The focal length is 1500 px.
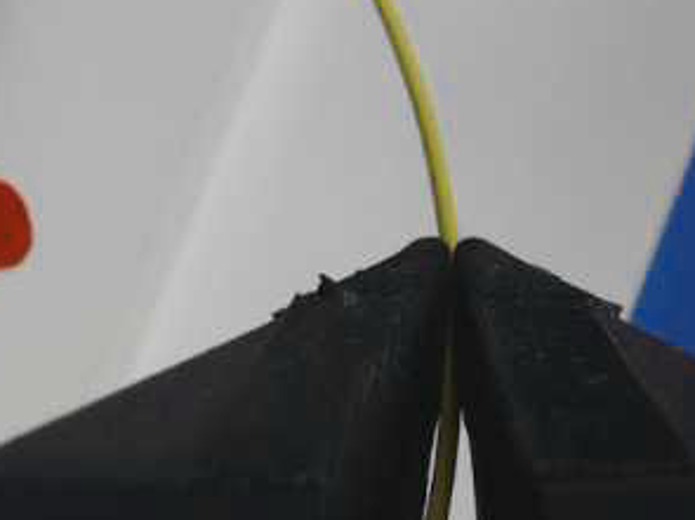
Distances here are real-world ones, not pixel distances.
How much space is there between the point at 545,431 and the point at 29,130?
0.16 meters

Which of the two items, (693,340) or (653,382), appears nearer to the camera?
(653,382)

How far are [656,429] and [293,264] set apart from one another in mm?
176

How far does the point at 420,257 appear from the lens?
0.15 metres

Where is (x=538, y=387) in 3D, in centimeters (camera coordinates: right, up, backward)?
(1.3, -0.9, -10.1)

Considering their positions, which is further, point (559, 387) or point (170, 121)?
point (170, 121)

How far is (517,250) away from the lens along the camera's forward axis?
0.27 meters

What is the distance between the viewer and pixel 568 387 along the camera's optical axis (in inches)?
3.95

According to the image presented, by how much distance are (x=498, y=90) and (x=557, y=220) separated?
0.084ft

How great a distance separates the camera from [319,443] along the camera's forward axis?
8.4 centimetres

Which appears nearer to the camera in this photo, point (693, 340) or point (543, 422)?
point (543, 422)

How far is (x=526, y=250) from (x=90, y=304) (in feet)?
0.26

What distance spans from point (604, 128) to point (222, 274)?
0.07 m

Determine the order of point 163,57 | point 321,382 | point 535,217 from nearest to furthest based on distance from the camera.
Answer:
point 321,382
point 163,57
point 535,217

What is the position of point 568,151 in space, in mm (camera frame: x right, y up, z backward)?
(40, 19, -266)

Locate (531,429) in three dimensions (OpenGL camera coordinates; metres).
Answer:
(0.011, -0.010, -0.092)

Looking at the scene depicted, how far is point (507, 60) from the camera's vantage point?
0.26 m

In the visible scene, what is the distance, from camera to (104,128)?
239 mm

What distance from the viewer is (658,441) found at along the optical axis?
0.283 ft

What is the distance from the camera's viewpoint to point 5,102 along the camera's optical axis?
0.24 metres

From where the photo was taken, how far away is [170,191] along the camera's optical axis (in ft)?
0.80

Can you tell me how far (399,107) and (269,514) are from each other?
192 millimetres

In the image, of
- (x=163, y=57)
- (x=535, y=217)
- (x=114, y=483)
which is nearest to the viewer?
(x=114, y=483)
